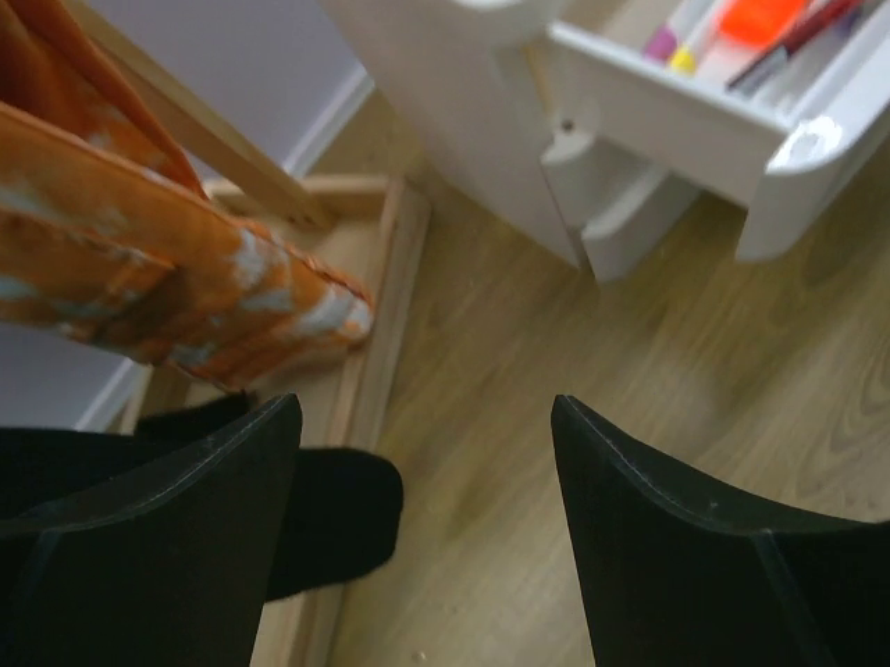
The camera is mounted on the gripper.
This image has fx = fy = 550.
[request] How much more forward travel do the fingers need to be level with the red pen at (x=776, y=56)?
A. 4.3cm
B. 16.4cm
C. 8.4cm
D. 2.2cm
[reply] B. 16.4cm
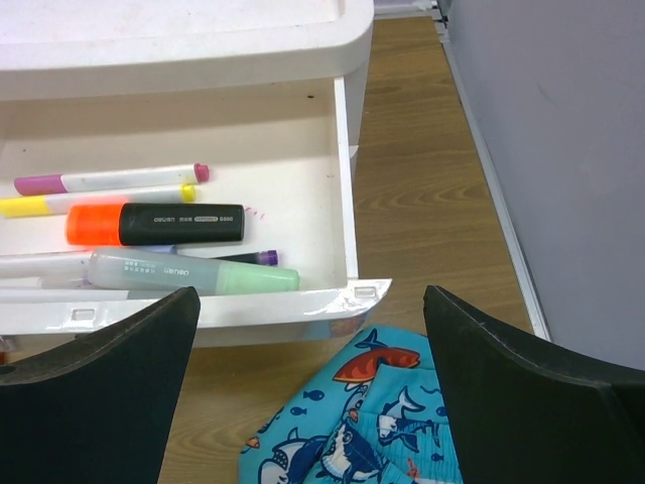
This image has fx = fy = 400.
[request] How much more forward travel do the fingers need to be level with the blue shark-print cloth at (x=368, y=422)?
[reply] 2.1cm.
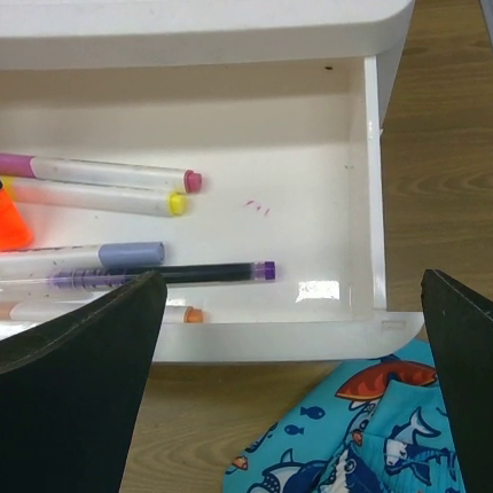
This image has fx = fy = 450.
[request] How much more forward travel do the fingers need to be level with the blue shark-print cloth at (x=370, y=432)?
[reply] 1.6cm.
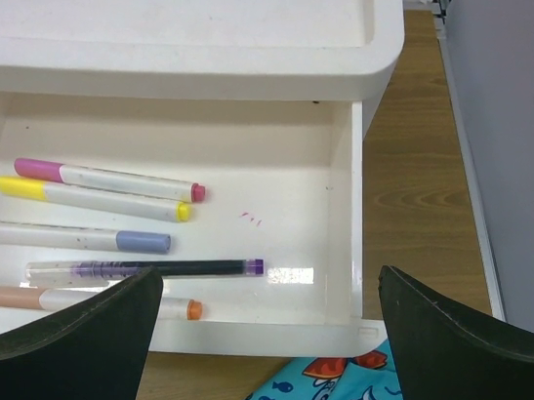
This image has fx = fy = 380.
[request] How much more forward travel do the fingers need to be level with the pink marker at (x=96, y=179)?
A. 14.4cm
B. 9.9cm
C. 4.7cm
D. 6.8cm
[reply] B. 9.9cm
